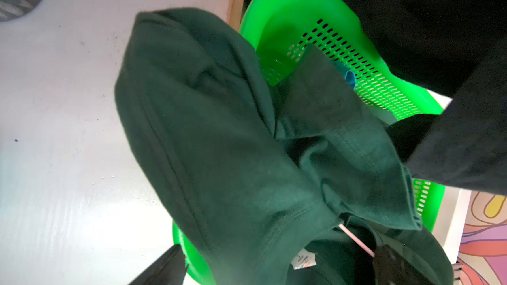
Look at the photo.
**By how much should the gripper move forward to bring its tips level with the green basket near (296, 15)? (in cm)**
Approx. 15.6 centimetres

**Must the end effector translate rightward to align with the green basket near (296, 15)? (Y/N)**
Y

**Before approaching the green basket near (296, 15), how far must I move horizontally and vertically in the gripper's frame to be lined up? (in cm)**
Right: 1.8 centimetres and up: 10.9 centimetres

